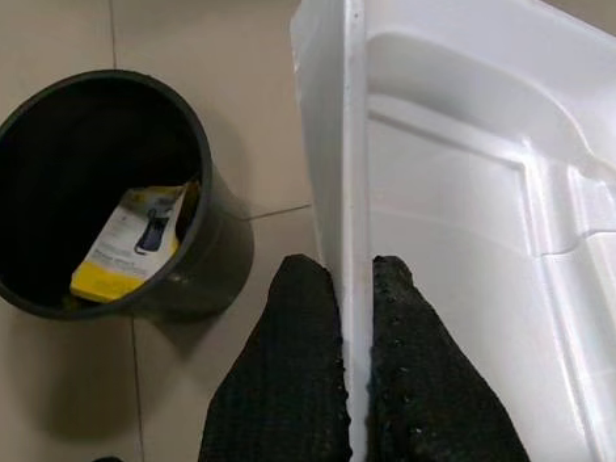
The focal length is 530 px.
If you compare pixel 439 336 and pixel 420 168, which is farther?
pixel 420 168

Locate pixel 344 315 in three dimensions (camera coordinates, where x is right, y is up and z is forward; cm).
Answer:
(0.5, -1.2, 7.4)

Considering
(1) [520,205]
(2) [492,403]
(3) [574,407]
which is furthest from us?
(1) [520,205]

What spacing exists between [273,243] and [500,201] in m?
0.53

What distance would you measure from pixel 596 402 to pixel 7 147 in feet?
1.82

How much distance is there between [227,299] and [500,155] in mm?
515

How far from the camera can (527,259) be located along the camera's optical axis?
174 mm

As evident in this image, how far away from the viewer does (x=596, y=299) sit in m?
0.17

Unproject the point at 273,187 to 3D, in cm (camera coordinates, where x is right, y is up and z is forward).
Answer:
(-4.8, 6.0, 72.2)

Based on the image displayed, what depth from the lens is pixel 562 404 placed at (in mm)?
154

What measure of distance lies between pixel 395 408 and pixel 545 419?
4.34 inches

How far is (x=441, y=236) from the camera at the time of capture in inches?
6.32

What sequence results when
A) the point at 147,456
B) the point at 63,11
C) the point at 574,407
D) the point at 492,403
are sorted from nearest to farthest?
the point at 492,403
the point at 574,407
the point at 147,456
the point at 63,11

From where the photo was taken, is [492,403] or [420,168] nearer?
[492,403]

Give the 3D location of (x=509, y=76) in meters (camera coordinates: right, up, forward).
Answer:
(0.070, 0.054, 0.185)

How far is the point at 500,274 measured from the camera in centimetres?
16.5

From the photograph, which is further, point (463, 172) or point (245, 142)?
point (245, 142)

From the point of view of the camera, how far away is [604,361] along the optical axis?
6.48 inches

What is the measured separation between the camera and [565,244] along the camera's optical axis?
0.18 meters

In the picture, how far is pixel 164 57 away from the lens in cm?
81.8

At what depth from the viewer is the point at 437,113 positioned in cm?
18.2
